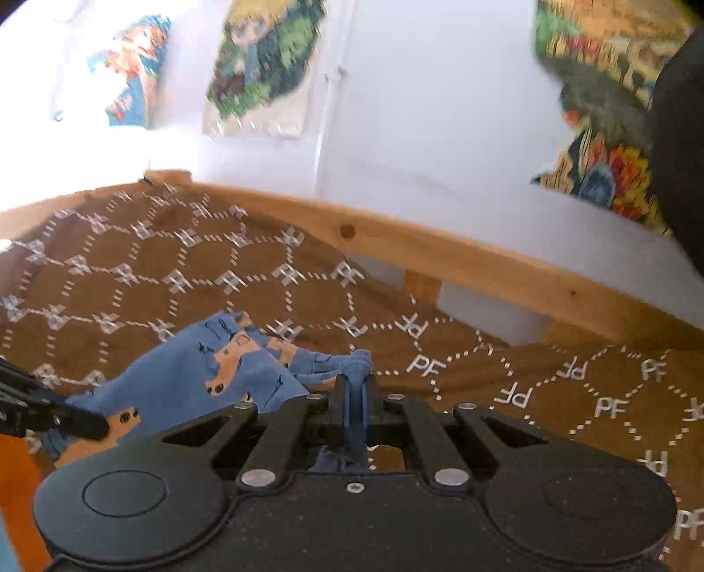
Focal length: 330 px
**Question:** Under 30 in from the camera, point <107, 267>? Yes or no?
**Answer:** yes

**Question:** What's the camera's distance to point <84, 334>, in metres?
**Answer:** approximately 0.267 m

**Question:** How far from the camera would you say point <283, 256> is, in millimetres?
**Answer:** approximately 412 mm

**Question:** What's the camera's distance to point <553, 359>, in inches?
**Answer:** approximately 11.7 in

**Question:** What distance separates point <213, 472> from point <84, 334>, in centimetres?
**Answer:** approximately 34.5 cm

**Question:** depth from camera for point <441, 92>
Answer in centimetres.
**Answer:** approximately 35.9 cm

